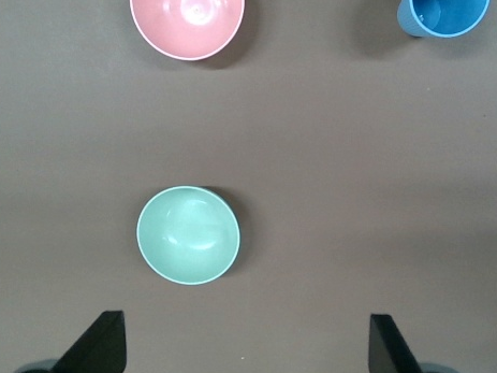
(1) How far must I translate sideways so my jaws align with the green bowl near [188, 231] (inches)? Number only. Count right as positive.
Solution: -4.5
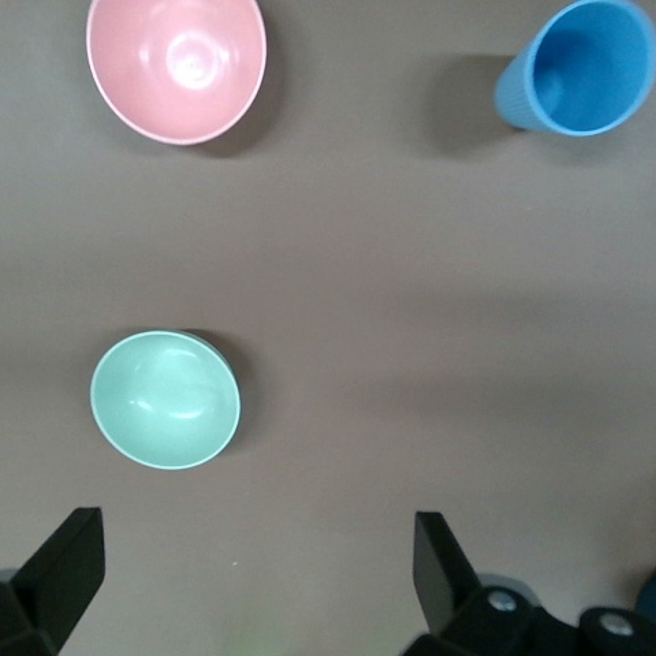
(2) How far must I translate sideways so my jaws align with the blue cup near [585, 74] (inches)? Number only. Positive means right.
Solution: 9.3
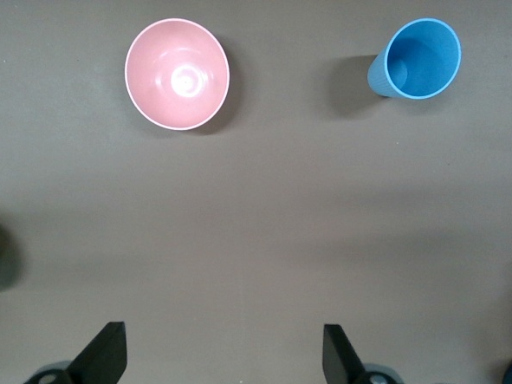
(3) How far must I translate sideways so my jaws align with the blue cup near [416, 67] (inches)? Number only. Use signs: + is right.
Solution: 9.3
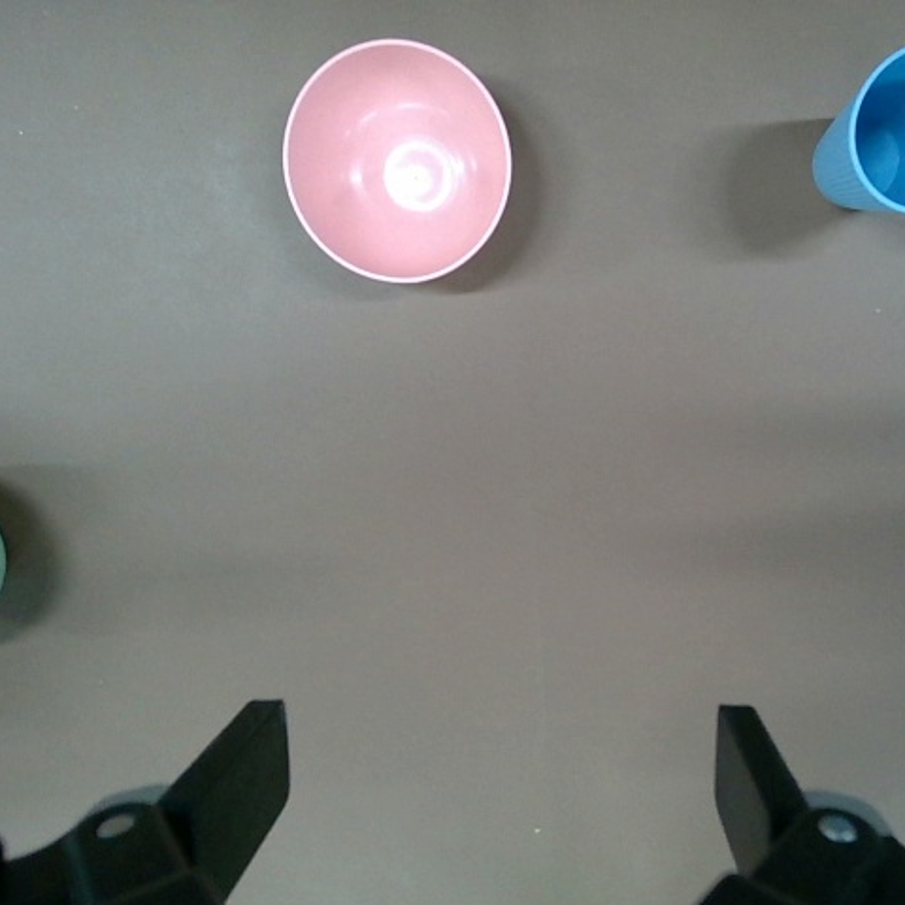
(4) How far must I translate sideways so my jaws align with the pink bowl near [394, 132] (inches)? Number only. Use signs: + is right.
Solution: -3.5
